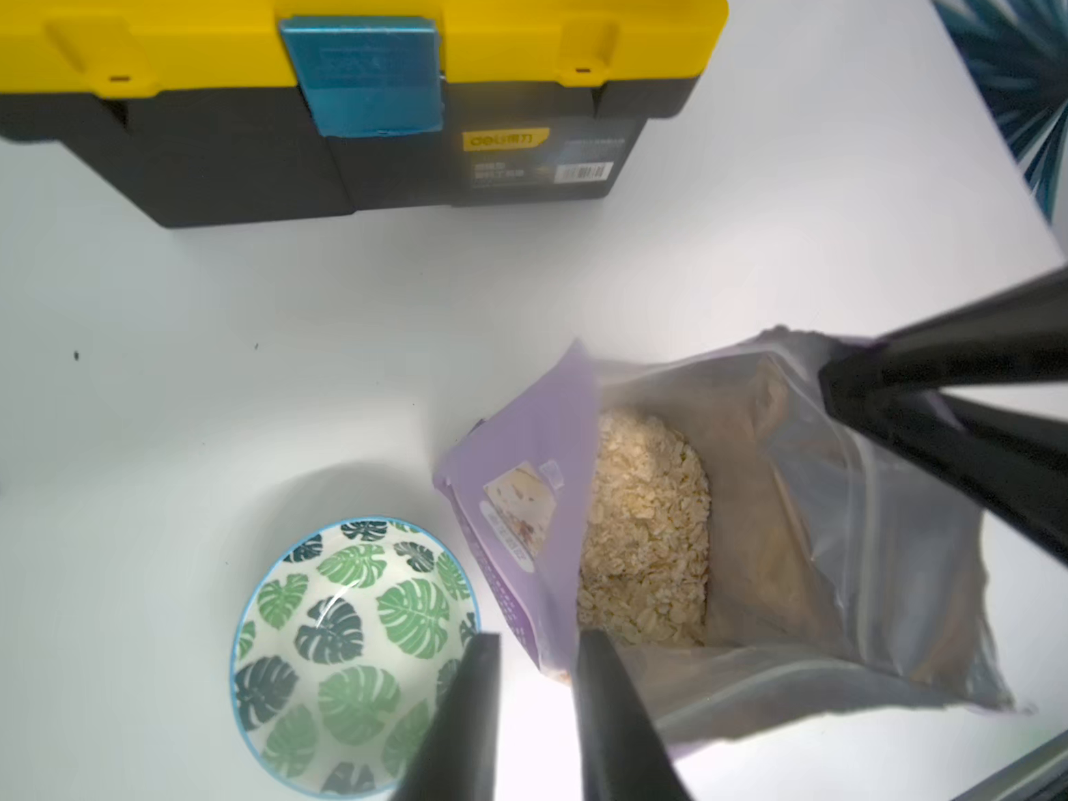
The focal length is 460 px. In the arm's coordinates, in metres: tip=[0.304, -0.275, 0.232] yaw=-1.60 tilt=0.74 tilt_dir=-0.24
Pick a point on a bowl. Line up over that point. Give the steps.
Bowl: pixel (337, 641)
Spot straight below the gripper: (473, 558)
Error right in the picture ≈ -0.079 m
Error up in the picture ≈ -0.042 m
Picture right, in the arm's axes = (cos(yaw), sin(yaw)) = (cos(-1.60), sin(-1.60)) = (-0.029, -1.000)
Picture up, in the arm's axes = (-sin(yaw), cos(yaw)) = (1.000, -0.029)
Move = error right * picture right + error up * picture up = -0.079 * (-0.029, -1.000) + (-0.042) * (1.000, -0.029) = (-0.040, 0.080) m
New position = tip + move = (0.304, -0.275) + (-0.040, 0.080) = (0.264, -0.195) m
Distance to move = sqrt((-0.040)^2 + 0.080^2) = 0.089 m
Lined up to begin with (within 0.02 m)? 0.089 >= 0.02, so no
